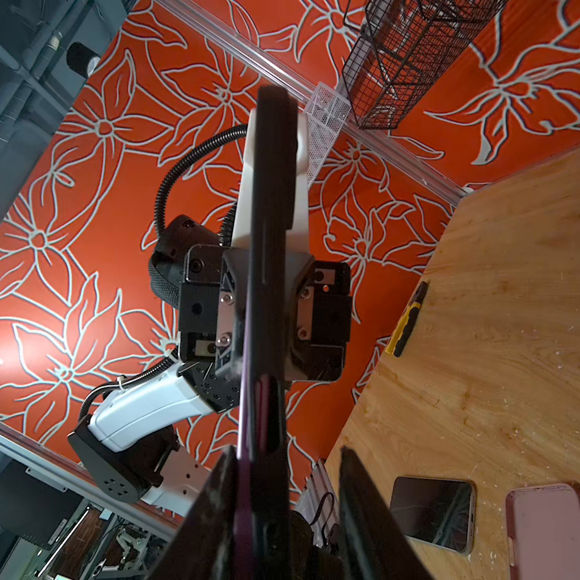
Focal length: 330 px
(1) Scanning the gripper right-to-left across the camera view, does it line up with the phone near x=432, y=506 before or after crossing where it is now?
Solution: before
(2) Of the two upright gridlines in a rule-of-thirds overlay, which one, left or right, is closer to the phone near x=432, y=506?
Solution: right
